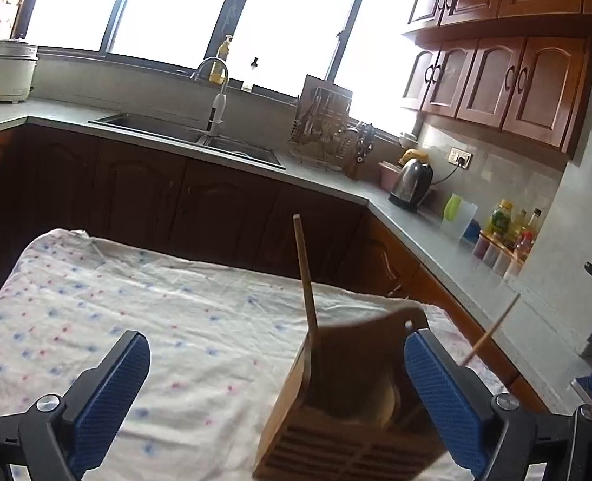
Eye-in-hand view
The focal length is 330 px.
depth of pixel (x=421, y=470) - 215 mm
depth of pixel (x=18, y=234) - 1113 mm
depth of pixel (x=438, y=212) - 1709 mm
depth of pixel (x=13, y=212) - 1072 mm
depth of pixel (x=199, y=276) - 488 mm
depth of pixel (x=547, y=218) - 921 mm
